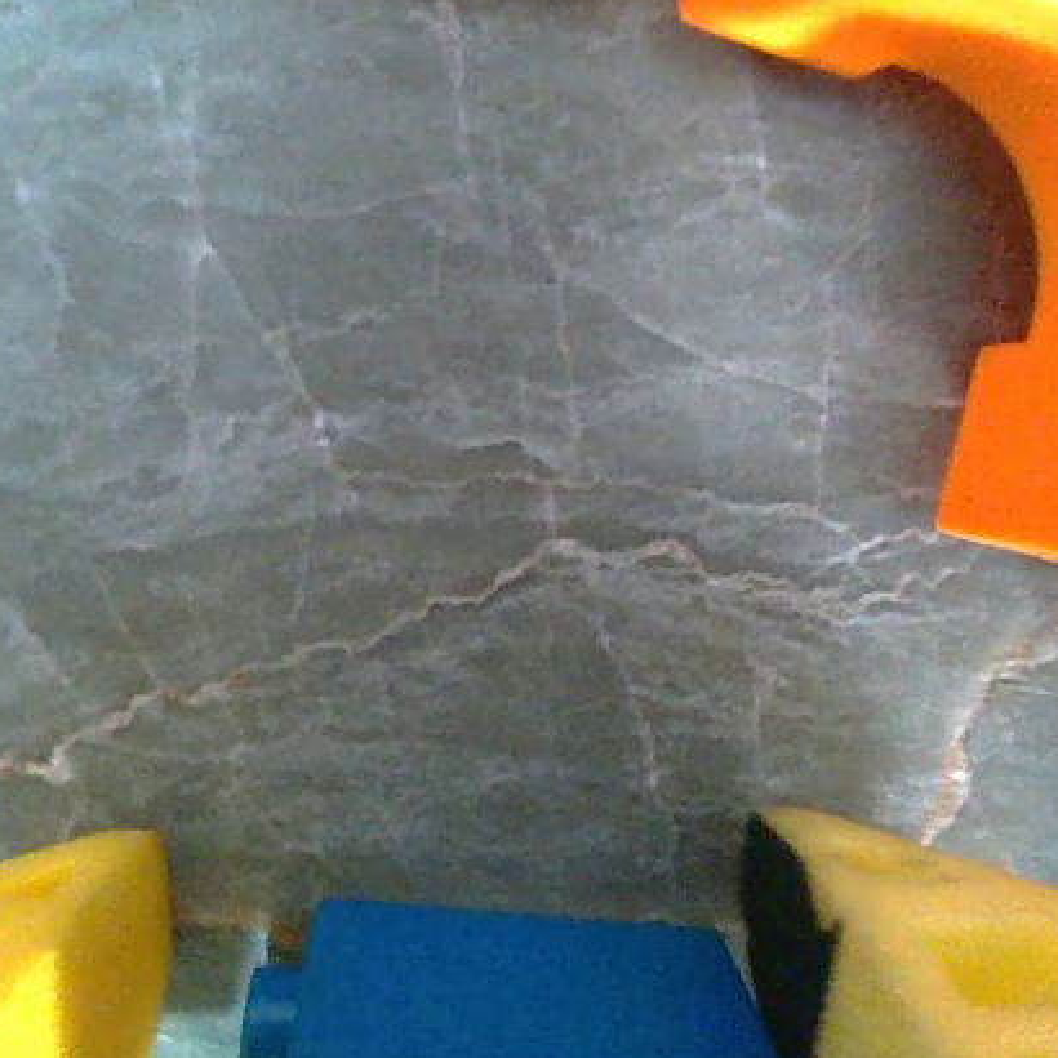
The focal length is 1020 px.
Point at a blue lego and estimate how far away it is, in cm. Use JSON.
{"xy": [411, 1005], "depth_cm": 8.0}
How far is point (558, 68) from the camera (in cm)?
8.1
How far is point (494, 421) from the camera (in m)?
0.086
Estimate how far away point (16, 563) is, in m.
0.087
